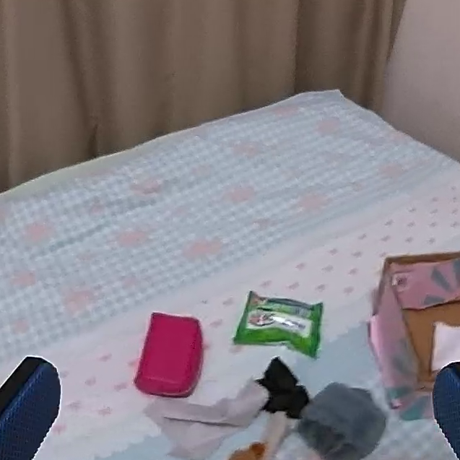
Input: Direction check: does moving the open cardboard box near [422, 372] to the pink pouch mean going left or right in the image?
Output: left
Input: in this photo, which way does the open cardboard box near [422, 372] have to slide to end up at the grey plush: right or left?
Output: left
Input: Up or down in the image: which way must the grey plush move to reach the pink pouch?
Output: up
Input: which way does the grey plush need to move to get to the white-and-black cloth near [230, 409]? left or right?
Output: left
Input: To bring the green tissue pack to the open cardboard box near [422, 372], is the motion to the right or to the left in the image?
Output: right
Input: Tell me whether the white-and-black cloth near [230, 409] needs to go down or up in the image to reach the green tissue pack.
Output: up
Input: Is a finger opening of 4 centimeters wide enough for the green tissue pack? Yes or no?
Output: no
